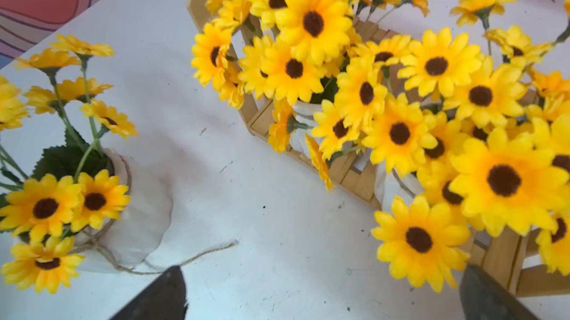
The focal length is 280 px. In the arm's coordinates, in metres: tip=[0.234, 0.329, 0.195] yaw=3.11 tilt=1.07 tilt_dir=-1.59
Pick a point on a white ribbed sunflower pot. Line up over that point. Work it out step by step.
White ribbed sunflower pot: at (132, 236)
Spot straight below the gripper: (333, 311)
Error right in the image ~ -0.169 m
Error up in the image ~ 0.048 m
Image right, in the arm's axes = (cos(yaw), sin(yaw)) = (cos(3.11), sin(3.11)) = (-1.000, 0.032)
Image up, in the arm's axes = (-sin(yaw), cos(yaw)) = (-0.032, -1.000)
Move = error right * image right + error up * image up = -0.169 * (-1.000, 0.032) + 0.048 * (-0.032, -1.000) = (0.167, -0.053) m
Goal = tip + move = (0.234, 0.329) + (0.167, -0.053) = (0.401, 0.276) m
Distance to move = sqrt(0.167**2 + (-0.053)**2) = 0.175 m
Lined up already (within 0.02 m)? 0.175 >= 0.02, so no
